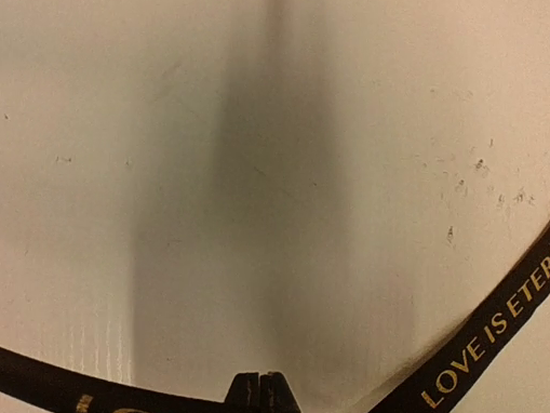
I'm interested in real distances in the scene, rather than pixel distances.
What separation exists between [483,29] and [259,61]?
0.115m

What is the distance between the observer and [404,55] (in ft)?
0.480

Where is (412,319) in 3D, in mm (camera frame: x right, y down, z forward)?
(53, 44, 134)

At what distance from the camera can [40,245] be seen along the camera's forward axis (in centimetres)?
12.7

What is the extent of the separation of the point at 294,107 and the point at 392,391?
11.7cm

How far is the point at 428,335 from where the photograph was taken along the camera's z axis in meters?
0.133

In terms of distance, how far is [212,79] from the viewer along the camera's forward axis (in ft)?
0.457

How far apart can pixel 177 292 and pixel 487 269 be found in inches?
4.92

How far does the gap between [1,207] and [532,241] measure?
23.2 centimetres

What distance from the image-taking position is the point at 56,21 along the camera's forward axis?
0.453 feet

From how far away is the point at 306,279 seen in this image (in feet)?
0.436

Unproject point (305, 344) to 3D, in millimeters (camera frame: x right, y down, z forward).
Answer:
(11, 50, 130)

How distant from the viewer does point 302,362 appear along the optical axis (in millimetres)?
129

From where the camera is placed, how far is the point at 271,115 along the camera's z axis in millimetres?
139

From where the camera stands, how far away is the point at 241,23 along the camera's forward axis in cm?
14.3

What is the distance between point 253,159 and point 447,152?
0.080 m

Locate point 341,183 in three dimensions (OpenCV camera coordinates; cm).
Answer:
(2.5, -0.9, 13.8)
